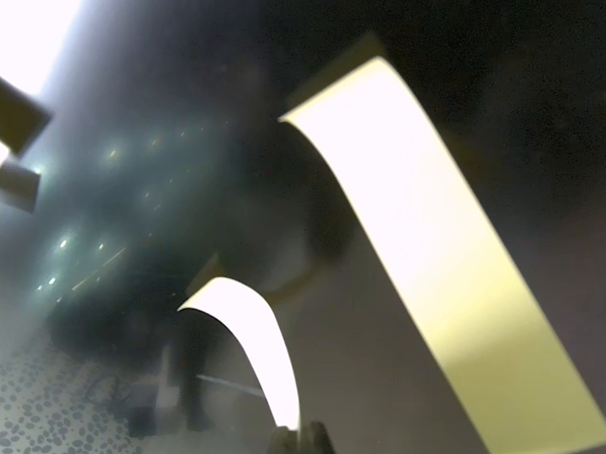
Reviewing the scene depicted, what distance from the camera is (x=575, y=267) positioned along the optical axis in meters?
0.09

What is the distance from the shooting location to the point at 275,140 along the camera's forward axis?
7.6 centimetres

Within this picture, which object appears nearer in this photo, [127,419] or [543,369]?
[543,369]

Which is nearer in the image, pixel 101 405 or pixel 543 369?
pixel 543 369

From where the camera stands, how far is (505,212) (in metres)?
0.08

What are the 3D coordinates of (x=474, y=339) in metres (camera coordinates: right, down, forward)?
(0.030, 0.019, 0.069)

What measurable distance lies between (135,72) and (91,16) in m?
0.01

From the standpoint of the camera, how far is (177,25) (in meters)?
0.07

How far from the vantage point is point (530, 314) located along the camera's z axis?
65 millimetres

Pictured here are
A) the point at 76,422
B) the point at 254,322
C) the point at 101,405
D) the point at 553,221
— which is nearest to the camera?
the point at 553,221

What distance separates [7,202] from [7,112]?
0.03 meters

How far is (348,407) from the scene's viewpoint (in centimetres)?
14.6

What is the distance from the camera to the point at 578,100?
64 millimetres

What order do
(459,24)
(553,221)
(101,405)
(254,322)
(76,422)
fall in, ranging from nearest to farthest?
(459,24) < (553,221) < (254,322) < (101,405) < (76,422)

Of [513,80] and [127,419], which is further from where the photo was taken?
[127,419]

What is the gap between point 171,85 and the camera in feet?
0.23

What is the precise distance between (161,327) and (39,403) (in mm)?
121

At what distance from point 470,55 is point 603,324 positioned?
77mm

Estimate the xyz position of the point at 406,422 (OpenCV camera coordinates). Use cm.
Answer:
(3.9, 6.9, 14.7)

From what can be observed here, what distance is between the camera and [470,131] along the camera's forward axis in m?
0.07

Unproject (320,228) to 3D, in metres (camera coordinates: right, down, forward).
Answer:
(0.004, 0.000, 0.090)

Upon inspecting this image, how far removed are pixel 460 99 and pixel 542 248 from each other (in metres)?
0.04
